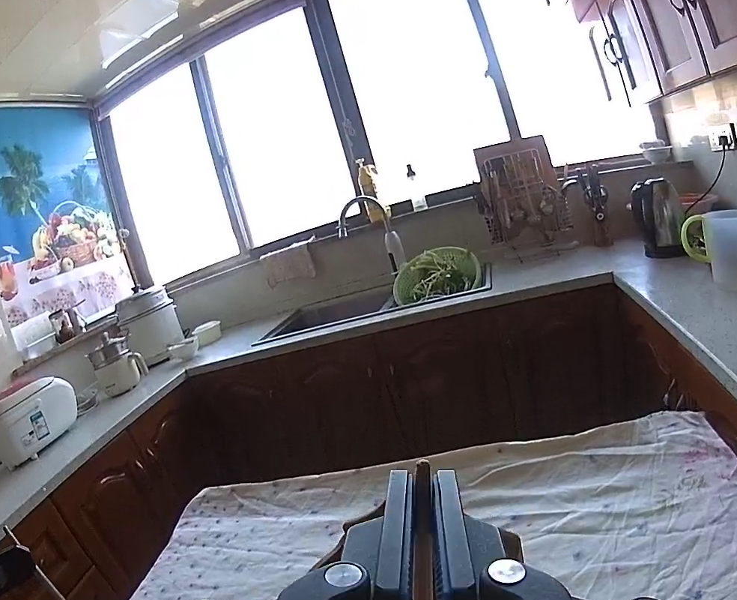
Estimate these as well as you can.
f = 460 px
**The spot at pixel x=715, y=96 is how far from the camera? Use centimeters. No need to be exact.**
110 cm

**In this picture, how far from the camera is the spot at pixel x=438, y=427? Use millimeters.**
1384 mm

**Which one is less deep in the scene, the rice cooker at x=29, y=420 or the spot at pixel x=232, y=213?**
the rice cooker at x=29, y=420

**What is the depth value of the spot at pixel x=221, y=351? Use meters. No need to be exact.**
1.62 m

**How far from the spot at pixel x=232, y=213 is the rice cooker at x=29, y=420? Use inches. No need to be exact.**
54 in

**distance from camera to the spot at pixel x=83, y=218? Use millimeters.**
2018 mm

